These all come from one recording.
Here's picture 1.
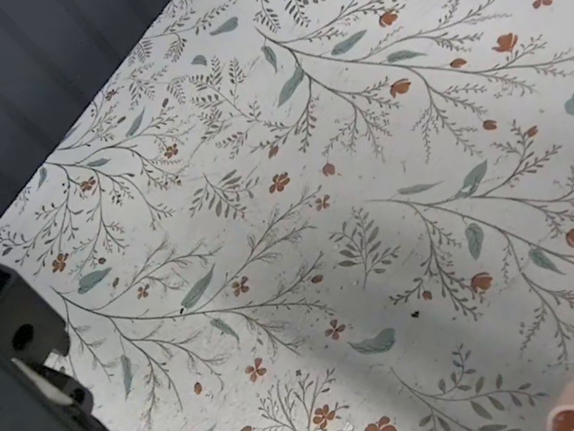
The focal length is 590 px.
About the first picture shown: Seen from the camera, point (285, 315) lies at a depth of 36.5 cm.
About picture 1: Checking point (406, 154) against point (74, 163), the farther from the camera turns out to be point (74, 163).
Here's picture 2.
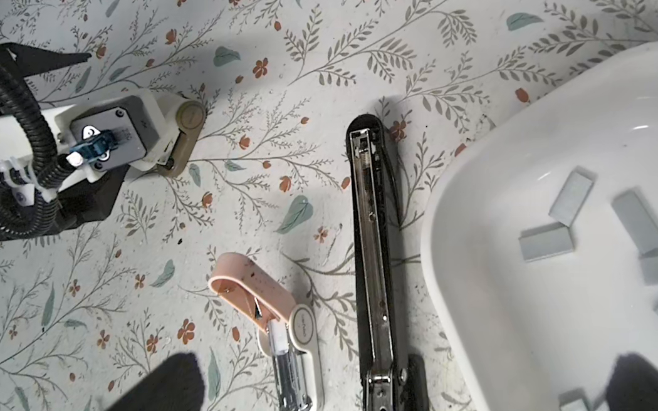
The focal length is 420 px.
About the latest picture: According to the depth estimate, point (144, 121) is 26.9 cm from the camera.
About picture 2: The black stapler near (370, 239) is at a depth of 25.6 cm.
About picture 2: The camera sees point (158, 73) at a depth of 43.0 cm.
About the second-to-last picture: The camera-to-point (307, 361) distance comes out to 33.7 cm.
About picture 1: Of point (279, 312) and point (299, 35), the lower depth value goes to point (279, 312).
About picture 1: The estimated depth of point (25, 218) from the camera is 57.8 cm.
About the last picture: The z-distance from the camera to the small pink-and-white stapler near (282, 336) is 29.0 cm.
